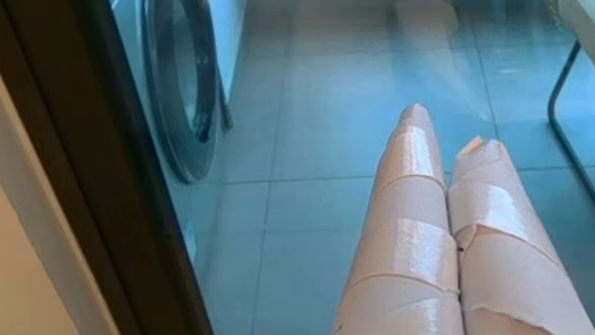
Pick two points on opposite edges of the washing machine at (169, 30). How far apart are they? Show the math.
Real size ≈ 10.4 cm
Edges: (122, 42), (210, 20)
Size in the image = √((210 − 122)² + (42 − 20)²) = 91 px
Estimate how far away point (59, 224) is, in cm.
95.5
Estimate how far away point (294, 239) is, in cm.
108.0
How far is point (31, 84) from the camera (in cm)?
81.1
